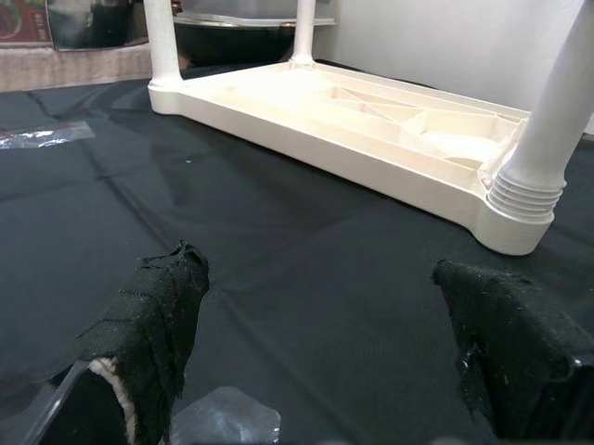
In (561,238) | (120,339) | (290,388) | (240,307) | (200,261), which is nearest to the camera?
(120,339)

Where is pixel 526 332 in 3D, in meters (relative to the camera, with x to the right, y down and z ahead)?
(0.041, 0.020, 0.068)

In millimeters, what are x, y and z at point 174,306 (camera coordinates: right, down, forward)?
(-27, 18, 78)

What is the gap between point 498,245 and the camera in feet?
1.016

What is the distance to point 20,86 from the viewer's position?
32.28 inches

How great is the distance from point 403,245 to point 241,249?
132 millimetres

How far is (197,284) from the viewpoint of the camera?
9.2 cm

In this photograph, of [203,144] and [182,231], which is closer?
[182,231]

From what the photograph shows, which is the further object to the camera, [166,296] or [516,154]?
[516,154]

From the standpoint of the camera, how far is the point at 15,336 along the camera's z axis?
0.208 m

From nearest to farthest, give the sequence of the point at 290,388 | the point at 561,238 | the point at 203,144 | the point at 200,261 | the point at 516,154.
1. the point at 200,261
2. the point at 290,388
3. the point at 516,154
4. the point at 561,238
5. the point at 203,144

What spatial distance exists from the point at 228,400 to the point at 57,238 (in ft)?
0.633

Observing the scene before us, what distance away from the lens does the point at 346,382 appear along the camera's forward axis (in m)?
0.199

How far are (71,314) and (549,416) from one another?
24.4cm

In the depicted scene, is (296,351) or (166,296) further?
(296,351)

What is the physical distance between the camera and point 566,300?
0.869ft

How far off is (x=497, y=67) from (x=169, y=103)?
0.595 metres

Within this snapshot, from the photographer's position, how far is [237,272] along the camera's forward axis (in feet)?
0.875

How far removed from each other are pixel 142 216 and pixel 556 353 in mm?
310

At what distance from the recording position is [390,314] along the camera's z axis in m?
0.242

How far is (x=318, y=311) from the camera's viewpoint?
0.789ft

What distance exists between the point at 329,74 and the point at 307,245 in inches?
18.35

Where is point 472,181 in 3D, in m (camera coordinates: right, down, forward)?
(0.162, -0.037, 0.356)
